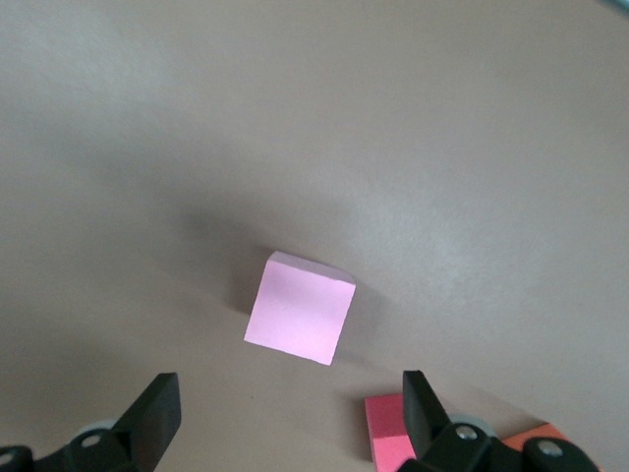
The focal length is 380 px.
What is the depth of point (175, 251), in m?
0.315
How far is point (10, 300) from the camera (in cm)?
32.0
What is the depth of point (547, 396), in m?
0.319
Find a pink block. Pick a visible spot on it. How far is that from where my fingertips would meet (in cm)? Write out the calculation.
Where the fingertips would meet: pixel (291, 376), depth: about 16.4 cm
Pink block: pixel (305, 295), depth: about 25.8 cm
Forward = object depth - fingertip depth = 25.8 - 16.4 = 9.4 cm
Right of the fingertips: about 0.3 cm
Down from the fingertips: about -2.1 cm
Total distance = sqrt(forward^2 + right^2 + down^2) = sqrt(9.4^2 + 0.3^2 + (-2.1)^2) = 9.6 cm
